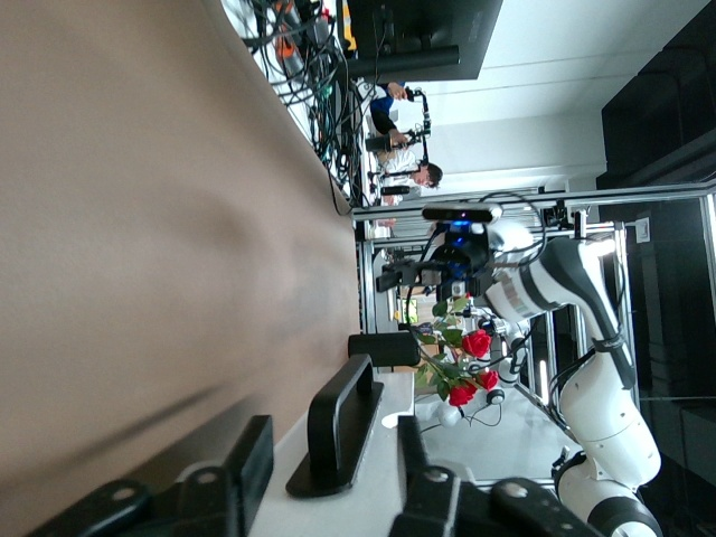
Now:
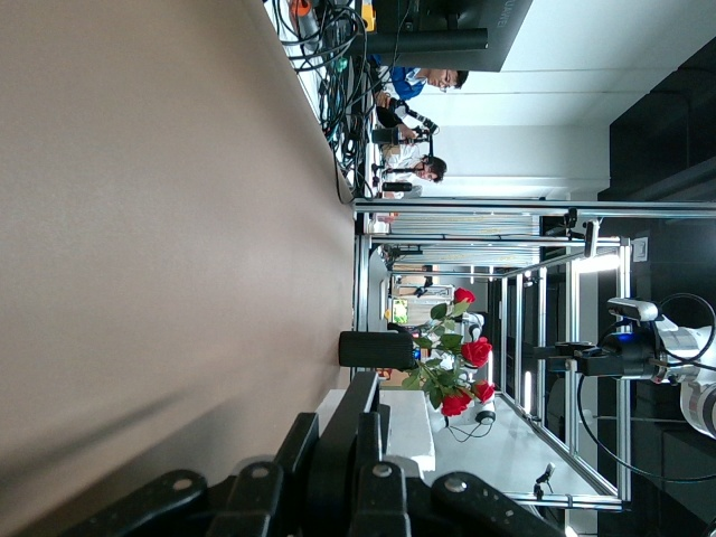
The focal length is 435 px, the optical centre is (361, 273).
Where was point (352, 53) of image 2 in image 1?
[338, 77]
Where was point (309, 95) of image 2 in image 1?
[300, 123]
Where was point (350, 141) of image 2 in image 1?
[343, 156]
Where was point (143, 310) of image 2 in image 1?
[180, 328]
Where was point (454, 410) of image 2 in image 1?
[461, 400]
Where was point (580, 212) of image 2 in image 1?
[567, 202]
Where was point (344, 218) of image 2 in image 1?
[343, 229]
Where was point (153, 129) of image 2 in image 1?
[176, 184]
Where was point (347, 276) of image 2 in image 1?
[351, 283]
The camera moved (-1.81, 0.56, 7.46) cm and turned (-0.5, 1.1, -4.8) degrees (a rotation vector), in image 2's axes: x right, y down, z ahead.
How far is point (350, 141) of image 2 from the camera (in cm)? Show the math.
Match in image 1: (343, 156)
Lens distortion: small
With the camera's turn undone = (343, 156) rotated by (0.5, -1.1, 4.8) degrees = (345, 150)
Shift in y = 150 − 141 = 9 px, too small to triangulate
Depth ≈ 119.6 cm
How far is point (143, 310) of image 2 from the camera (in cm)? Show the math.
Match in image 1: (180, 328)
Lens distortion: small
With the camera's turn undone = (180, 328) rotated by (0.5, -1.1, 4.8) degrees = (166, 309)
Shift in x = 166 − 143 = 23 px
Pixels from centre = 166 − 361 = -195 px
Depth = (focal length × move right − pixels from centre × move ahead) / shift = (435 × (-1.81) − (-195) × 7.46) / 23 = (-787.35 − (-1454.7)) / 23 = 667.35 / 23 = 29.0 cm
